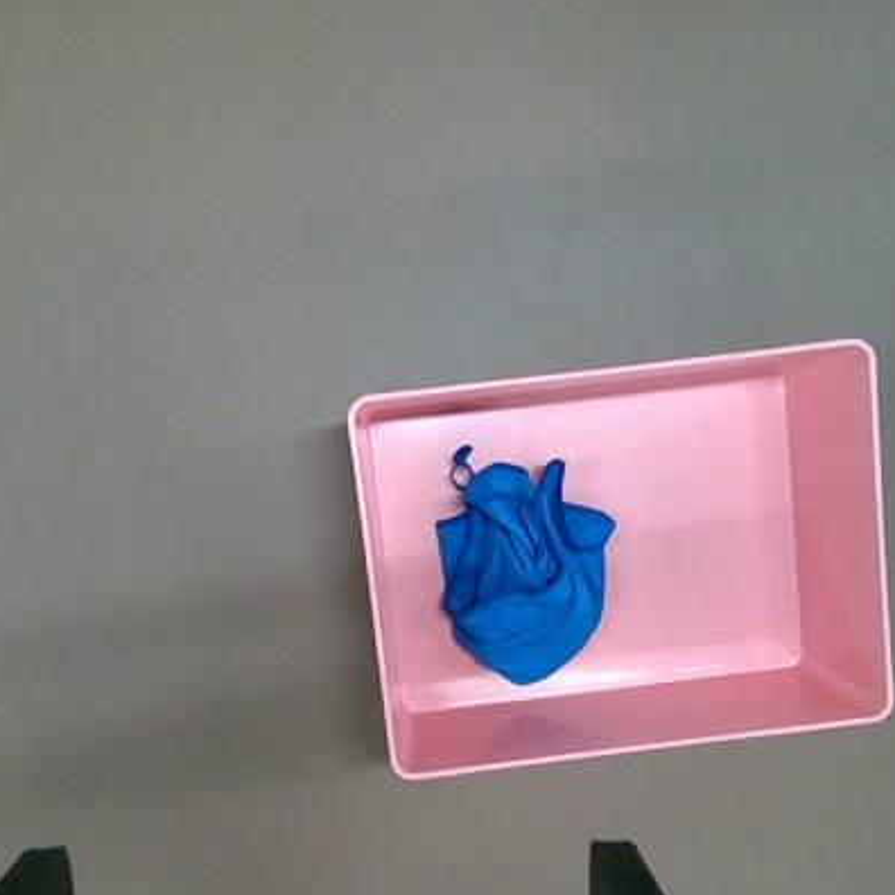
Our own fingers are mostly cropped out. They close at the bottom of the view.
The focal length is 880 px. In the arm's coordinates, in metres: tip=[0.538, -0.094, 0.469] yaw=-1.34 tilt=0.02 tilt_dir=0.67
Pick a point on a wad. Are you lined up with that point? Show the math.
Wad: pixel (525, 570)
Going straight down, the gripper lands at: (372, 575)
Error right in the image ~ 0.104 m
Error up in the image ~ -0.005 m
Image right, in the arm's axes = (cos(yaw), sin(yaw)) = (cos(-1.34), sin(-1.34)) = (0.229, -0.973)
Image up, in the arm's axes = (-sin(yaw), cos(yaw)) = (0.973, 0.229)
Move = error right * image right + error up * image up = 0.104 * (0.229, -0.973) + (-0.005) * (0.973, 0.229) = (0.019, -0.102) m
New position = tip + move = (0.538, -0.094) + (0.019, -0.102) = (0.557, -0.196) m
Distance to move = sqrt(0.019**2 + (-0.102)**2) = 0.104 m
Lined up (within 0.02 m)? 0.104 >= 0.02, so no
